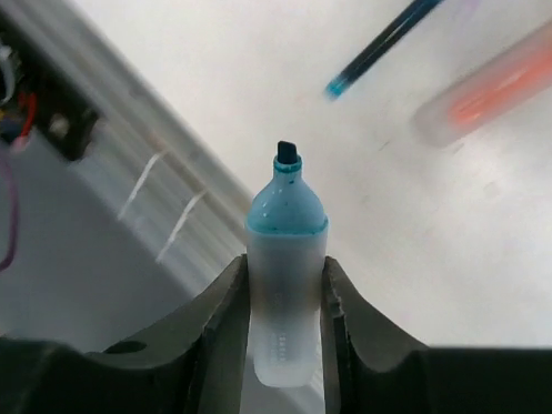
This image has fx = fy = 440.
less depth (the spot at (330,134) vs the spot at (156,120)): the spot at (330,134)
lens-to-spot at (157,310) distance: 17.8 inches
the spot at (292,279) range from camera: 5.0 inches
